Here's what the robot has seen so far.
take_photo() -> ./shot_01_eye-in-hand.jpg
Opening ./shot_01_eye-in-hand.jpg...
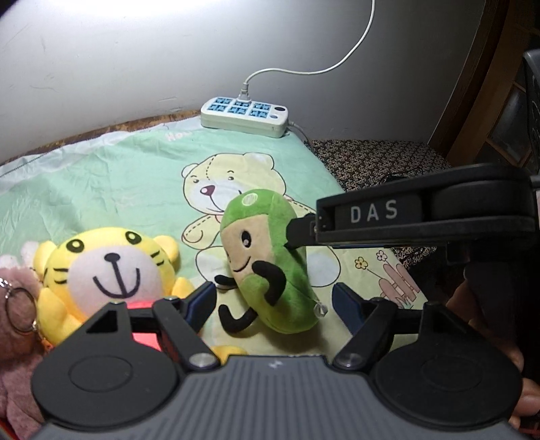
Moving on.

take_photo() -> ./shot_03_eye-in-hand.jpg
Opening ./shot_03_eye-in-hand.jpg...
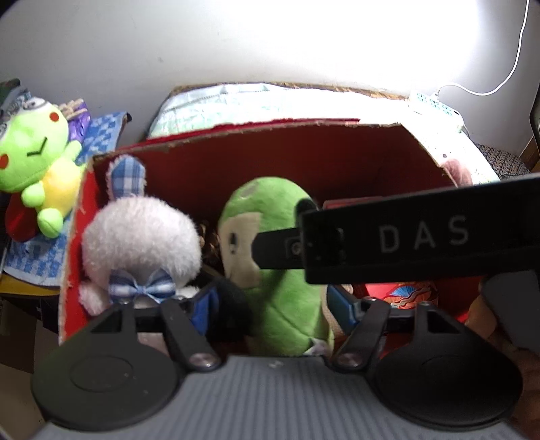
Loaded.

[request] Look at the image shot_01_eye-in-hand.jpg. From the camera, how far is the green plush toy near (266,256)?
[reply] approximately 193 mm
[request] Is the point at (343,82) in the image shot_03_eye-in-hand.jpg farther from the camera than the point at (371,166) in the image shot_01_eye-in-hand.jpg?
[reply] no
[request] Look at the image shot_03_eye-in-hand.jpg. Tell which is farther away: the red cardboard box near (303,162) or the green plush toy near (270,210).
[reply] the red cardboard box
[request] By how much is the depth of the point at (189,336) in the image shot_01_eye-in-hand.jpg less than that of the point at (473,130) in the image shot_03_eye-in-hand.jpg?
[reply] 683 mm
